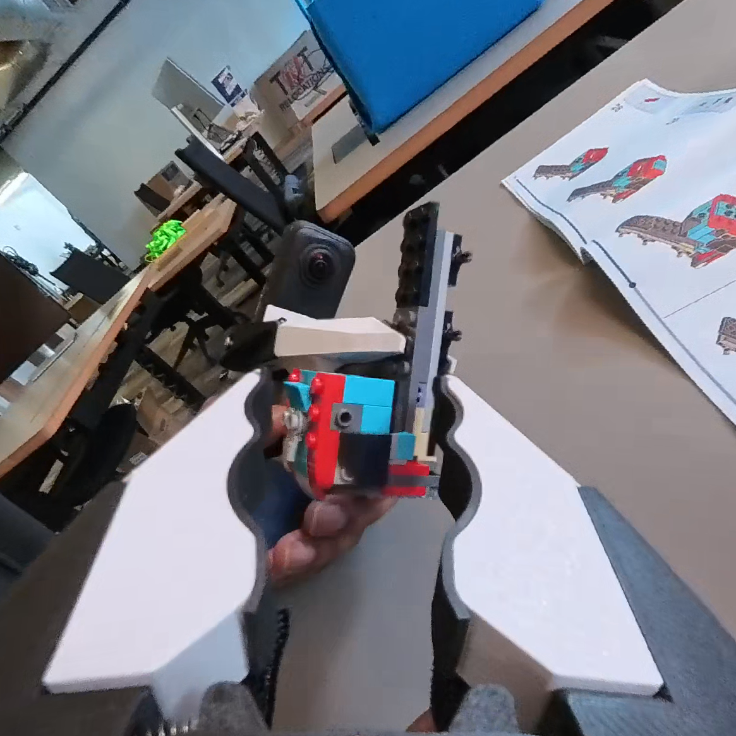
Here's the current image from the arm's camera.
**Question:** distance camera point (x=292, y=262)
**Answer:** 30.2cm

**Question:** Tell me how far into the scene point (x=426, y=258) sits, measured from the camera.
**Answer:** 16.7cm

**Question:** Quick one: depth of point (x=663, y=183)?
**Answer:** 31.8cm

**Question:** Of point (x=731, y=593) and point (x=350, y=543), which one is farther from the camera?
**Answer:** point (x=350, y=543)

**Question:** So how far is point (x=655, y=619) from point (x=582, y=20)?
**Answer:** 111.7cm

